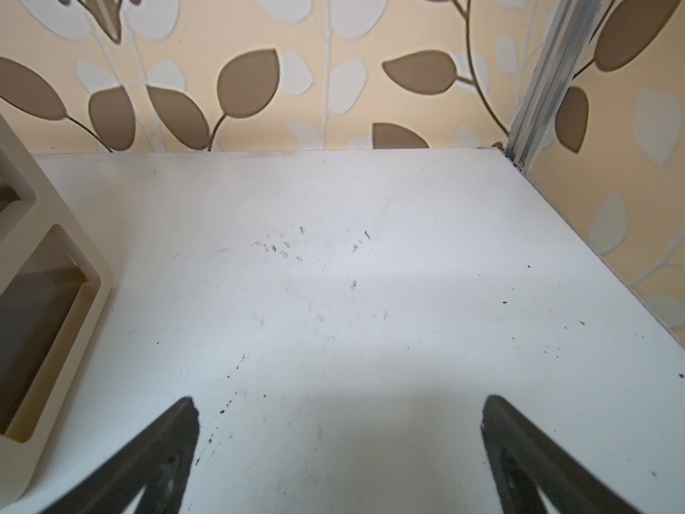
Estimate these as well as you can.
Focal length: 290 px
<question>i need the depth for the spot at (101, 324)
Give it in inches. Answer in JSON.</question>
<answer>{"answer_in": 8.9}</answer>
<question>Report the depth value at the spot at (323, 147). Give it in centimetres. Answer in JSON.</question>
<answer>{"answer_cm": 48.8}</answer>
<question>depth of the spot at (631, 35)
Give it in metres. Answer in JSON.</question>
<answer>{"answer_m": 0.276}</answer>
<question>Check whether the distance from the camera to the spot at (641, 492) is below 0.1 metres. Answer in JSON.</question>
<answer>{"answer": false}</answer>
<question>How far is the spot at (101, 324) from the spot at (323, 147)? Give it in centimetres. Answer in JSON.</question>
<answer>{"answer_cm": 38.2}</answer>
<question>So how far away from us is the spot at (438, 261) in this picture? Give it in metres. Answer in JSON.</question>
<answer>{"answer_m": 0.285}</answer>
